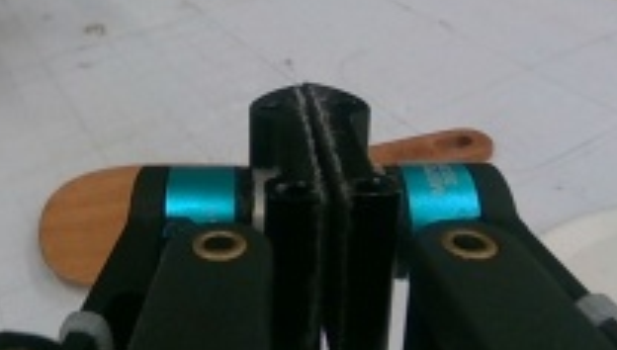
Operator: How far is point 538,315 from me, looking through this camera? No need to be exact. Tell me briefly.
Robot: Looks like 6 cm.
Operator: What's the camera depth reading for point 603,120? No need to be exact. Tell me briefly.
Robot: 35 cm, roughly.
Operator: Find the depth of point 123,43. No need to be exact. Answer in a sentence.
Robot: Point 123,43 sits about 45 cm away.
